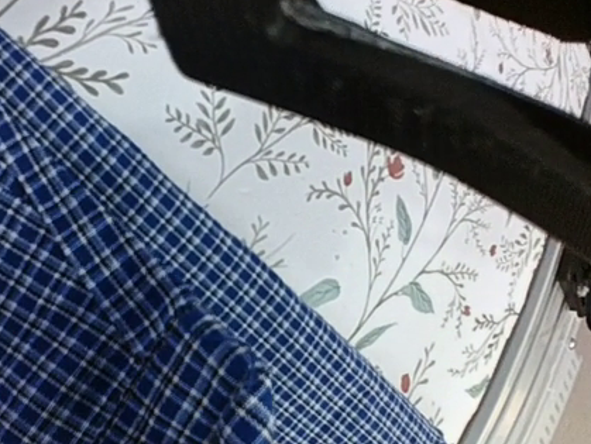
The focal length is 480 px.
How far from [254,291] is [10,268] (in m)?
0.079

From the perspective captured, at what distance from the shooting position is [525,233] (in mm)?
308

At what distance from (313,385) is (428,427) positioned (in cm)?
7.5

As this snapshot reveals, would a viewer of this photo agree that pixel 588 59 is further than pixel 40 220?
Yes

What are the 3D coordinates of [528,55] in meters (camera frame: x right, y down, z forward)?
(0.178, -0.124, 0.322)

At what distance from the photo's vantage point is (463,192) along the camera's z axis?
0.855 feet

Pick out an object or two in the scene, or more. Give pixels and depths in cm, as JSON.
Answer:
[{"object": "dark blue shirt", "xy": [10, 315], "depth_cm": 11.5}]

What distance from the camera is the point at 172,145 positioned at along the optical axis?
16.0 cm

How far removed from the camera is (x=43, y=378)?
0.118m

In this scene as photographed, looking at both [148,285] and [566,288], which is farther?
[566,288]

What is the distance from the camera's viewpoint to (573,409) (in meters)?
0.383

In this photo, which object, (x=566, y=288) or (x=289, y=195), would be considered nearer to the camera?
(x=289, y=195)

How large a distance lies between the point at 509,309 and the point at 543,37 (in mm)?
223

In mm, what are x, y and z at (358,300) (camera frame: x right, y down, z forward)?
(29, 35, 212)

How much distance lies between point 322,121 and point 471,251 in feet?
0.771

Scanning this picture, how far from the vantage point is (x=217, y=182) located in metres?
0.171

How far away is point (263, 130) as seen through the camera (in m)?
0.182

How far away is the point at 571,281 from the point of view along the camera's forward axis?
346mm
